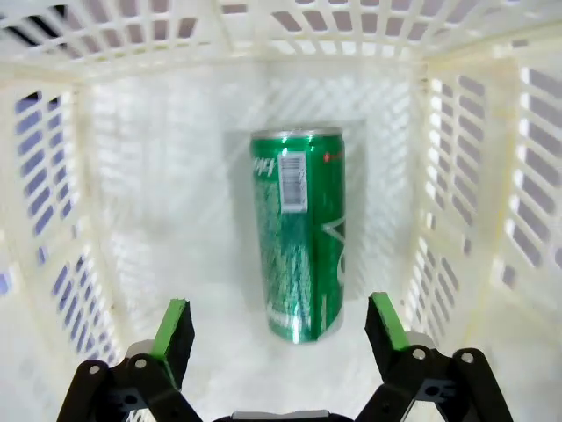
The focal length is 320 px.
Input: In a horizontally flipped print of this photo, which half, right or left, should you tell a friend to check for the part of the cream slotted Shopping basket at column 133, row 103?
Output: right
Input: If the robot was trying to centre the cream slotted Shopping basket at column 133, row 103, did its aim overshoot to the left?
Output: no
